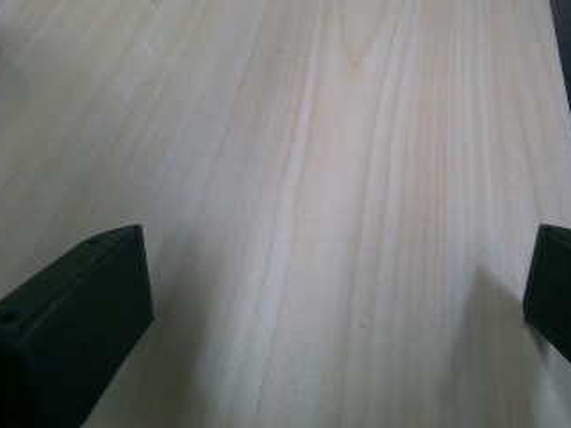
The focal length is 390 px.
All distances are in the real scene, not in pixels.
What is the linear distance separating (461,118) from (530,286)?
2.43 inches

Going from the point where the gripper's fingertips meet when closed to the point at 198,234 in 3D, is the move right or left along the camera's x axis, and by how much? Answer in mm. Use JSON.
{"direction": "left", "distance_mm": 37}

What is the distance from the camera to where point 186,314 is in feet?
0.326

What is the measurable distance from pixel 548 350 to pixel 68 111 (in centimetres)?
15.7

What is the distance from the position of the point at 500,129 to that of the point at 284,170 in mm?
74

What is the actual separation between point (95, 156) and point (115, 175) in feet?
0.034

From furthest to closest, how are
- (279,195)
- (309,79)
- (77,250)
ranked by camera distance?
(309,79) → (279,195) → (77,250)

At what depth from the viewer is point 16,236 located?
109 mm

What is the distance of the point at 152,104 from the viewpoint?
0.131 meters

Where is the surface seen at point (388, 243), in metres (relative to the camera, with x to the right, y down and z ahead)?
(0.029, 0.008, 0.108)

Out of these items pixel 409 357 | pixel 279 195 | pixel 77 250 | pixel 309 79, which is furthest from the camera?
pixel 309 79

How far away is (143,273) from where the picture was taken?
82 millimetres

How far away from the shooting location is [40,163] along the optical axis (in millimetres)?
120

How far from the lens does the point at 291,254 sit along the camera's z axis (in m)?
0.107

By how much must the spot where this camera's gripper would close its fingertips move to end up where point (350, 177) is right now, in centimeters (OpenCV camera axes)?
(0.7, -1.9, 0.5)

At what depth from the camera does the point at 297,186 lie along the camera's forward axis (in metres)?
0.116

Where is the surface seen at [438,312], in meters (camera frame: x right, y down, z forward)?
(0.040, 0.026, 0.099)

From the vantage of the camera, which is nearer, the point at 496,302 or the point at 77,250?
the point at 77,250

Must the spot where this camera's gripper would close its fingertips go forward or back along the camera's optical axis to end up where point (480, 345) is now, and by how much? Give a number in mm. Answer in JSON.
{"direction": "back", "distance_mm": 18}

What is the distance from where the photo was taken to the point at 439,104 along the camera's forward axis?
0.431ft

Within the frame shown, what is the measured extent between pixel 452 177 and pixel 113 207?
4.00 inches

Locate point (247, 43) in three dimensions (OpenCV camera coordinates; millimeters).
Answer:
(-14, -64, 145)

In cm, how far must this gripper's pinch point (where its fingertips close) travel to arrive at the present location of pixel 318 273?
1.3

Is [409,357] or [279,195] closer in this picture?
[409,357]

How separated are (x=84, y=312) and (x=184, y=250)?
0.042 m

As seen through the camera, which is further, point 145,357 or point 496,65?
point 496,65

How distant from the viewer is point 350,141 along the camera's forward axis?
12.4 centimetres
